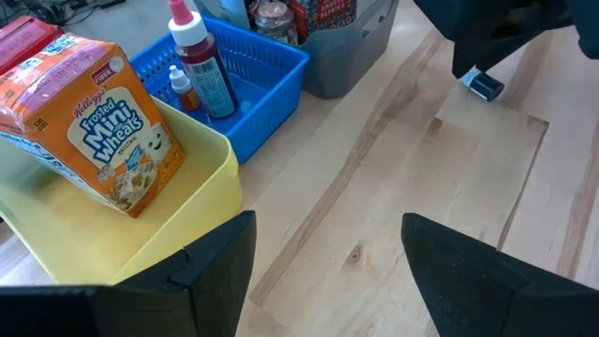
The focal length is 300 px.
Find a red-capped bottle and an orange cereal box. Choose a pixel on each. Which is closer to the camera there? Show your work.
Red-capped bottle: at (199, 64), depth ≈ 25.5 cm
Orange cereal box: at (103, 136), depth ≈ 20.0 cm
Comparison: 20.0 < 25.5
Closer to the camera: orange cereal box
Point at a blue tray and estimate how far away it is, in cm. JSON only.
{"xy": [267, 69], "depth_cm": 30.2}
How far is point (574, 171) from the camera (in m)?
0.239
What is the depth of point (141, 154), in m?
0.234
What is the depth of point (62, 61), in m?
0.172
